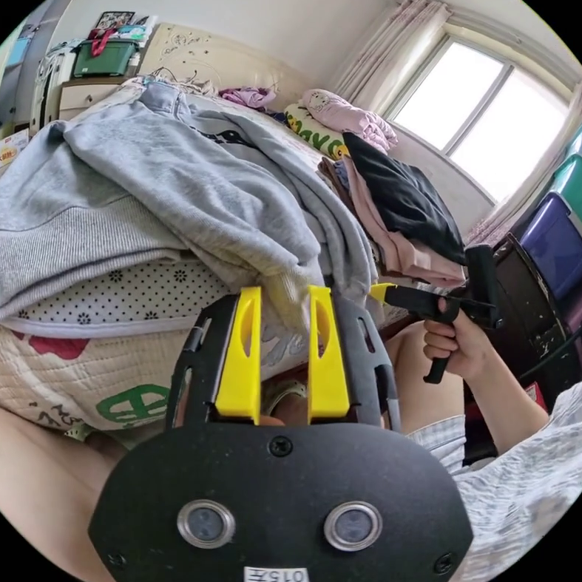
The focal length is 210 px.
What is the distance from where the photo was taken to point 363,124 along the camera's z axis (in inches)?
42.72

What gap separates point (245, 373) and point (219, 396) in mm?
13

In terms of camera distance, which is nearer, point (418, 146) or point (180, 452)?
point (180, 452)

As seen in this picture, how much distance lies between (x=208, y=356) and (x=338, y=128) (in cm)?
171.4

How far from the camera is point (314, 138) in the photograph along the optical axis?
51.26 inches

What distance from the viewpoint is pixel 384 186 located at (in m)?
0.43

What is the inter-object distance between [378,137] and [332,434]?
69.47 inches

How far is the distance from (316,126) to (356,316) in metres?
1.80

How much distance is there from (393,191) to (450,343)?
14.27 inches

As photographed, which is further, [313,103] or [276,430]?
[313,103]

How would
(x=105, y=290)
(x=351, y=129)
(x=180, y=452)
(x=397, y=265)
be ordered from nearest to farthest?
(x=180, y=452), (x=105, y=290), (x=397, y=265), (x=351, y=129)

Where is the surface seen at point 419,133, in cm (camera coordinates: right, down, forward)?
(128.8, -154.0, 144.1)

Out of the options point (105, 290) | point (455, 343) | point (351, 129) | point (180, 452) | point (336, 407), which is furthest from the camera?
point (351, 129)

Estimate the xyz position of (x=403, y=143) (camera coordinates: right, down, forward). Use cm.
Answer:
(105.3, -135.7, 145.0)

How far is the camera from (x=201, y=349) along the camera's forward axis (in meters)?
0.08

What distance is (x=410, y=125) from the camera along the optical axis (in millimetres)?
1479

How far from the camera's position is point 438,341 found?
22.3cm

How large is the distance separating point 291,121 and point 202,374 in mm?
2046

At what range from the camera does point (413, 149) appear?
1.41 meters

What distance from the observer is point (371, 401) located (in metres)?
0.06

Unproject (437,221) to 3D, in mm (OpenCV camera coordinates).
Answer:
(345, -159, 397)

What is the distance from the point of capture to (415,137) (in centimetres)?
137.7

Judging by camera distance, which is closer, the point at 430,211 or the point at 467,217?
the point at 430,211
